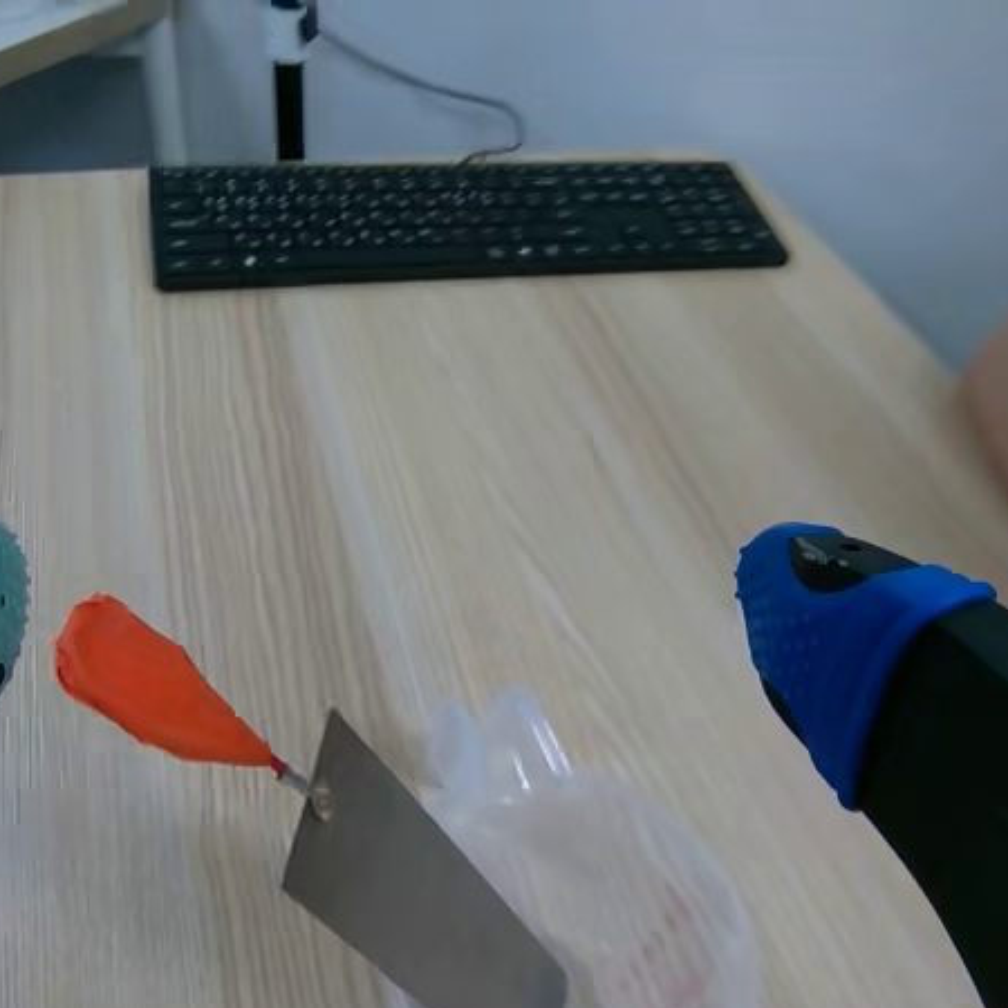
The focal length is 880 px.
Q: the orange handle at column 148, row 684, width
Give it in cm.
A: 1.6 centimeters, roughly.
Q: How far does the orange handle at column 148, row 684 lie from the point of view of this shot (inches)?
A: I'd say 6.2 inches.
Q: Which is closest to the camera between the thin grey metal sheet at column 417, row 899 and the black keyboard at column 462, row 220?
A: The thin grey metal sheet is nearer the lens.
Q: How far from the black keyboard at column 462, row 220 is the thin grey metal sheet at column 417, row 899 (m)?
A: About 0.455 meters, straight-line.
